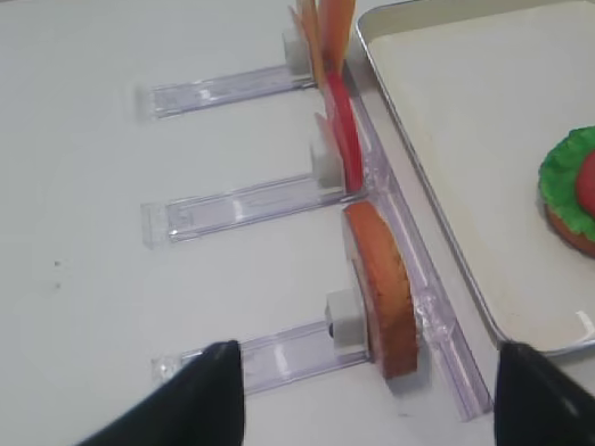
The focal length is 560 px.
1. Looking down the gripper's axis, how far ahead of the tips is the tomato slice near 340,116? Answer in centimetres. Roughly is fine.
26 centimetres.
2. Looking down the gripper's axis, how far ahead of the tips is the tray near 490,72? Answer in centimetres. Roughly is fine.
40 centimetres.
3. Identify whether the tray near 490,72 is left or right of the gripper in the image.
Right.
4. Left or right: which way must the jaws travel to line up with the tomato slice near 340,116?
Left.
